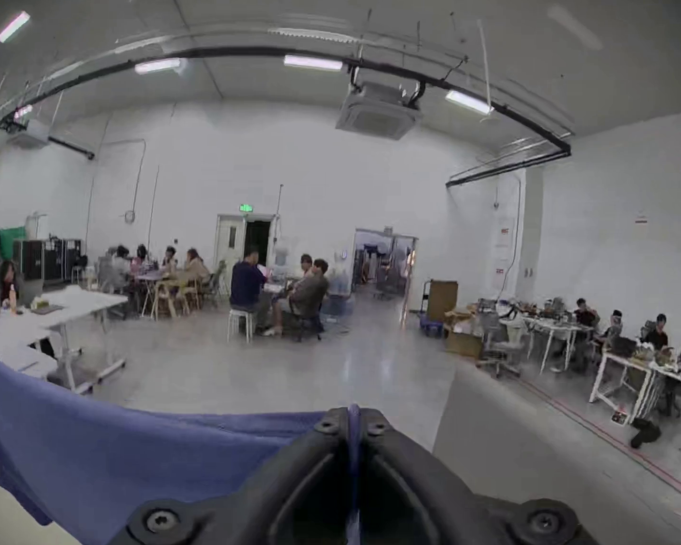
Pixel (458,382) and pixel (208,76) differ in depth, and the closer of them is pixel (458,382).
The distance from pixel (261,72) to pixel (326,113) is 2.09 m.
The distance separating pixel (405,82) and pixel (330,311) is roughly 5.07 m.
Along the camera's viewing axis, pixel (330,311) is 5.78 m out.
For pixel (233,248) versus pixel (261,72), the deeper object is pixel (233,248).
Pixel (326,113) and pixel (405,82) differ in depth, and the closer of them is pixel (405,82).
